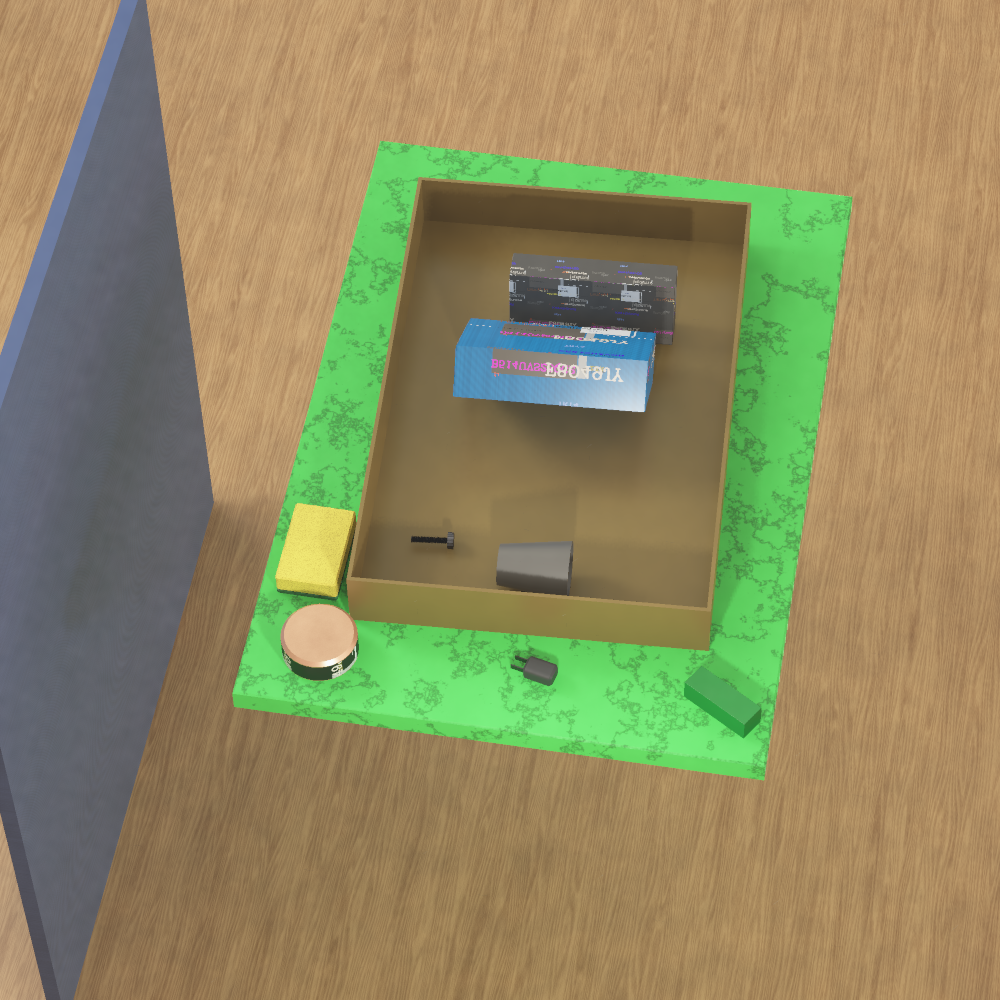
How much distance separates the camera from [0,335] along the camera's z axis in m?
5.169

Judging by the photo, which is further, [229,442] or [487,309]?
[229,442]

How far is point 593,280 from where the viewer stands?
4.010 metres

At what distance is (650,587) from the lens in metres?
3.860

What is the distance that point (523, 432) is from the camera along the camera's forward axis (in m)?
3.997

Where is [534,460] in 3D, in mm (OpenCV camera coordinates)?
(40, -45, 3971)

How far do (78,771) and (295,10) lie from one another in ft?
5.516

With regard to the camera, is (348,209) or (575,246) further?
(348,209)

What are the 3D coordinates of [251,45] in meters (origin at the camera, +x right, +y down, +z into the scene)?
(-0.398, -0.727, 5.528)

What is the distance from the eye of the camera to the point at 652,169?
5352 millimetres

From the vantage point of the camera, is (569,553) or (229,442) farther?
(229,442)

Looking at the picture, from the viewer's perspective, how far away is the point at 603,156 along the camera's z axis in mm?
5370

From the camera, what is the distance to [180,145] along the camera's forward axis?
212.54 inches

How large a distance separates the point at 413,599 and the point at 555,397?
29.5 cm

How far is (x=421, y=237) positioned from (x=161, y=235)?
1.359 feet

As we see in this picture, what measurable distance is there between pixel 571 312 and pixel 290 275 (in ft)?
4.120

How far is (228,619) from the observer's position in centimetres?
484.8

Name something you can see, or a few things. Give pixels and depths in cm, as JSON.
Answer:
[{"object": "can", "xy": [319, 642], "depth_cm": 378.3}, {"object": "cup", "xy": [536, 567], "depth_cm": 380.9}]
